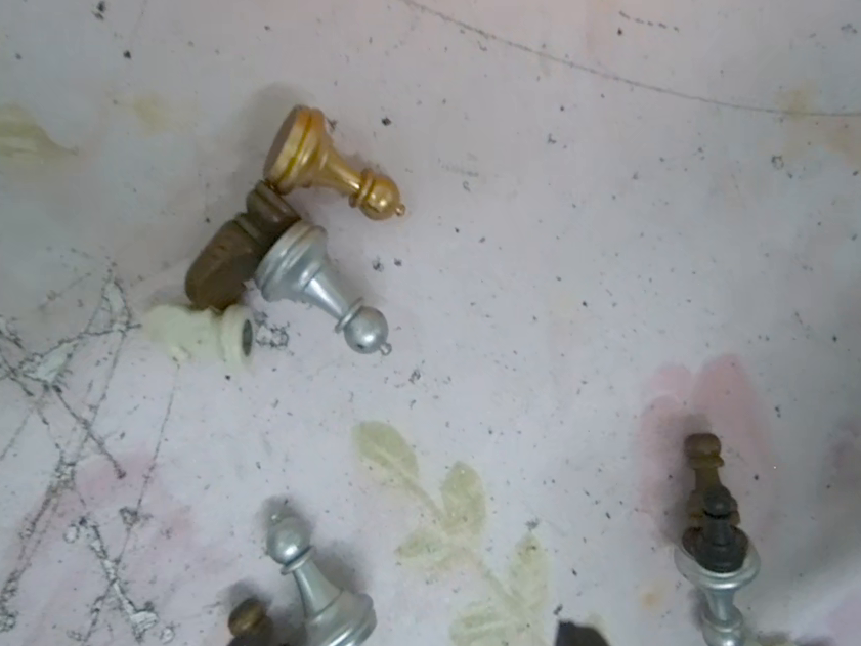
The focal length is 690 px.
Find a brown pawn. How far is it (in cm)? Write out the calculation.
Position in the image: (227, 262)
Edge pixels: (197, 307), (279, 193)
Apparent span = sqrt((279 - 197)^2 + (307 - 193)^2) = 140 px
Real span ≈ 3.8 cm
Depth = focal length * real span / apparent span = 690 * 3.8 / 140 = 18.7 cm
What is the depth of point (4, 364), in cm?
19.9
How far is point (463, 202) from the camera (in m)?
0.219
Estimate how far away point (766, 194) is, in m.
0.236
